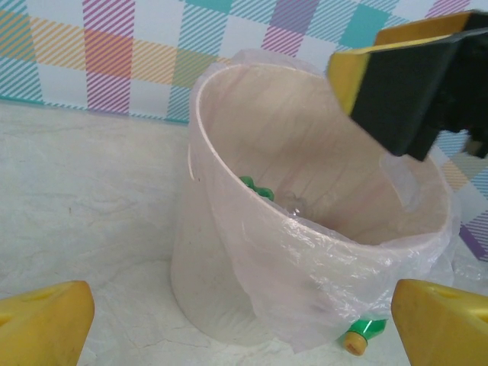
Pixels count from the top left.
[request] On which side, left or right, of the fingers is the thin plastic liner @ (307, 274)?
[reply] right
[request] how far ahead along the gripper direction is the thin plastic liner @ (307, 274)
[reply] ~8.2 cm
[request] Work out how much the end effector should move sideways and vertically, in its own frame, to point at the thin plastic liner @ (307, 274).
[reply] right 4.4 cm; down 6.8 cm
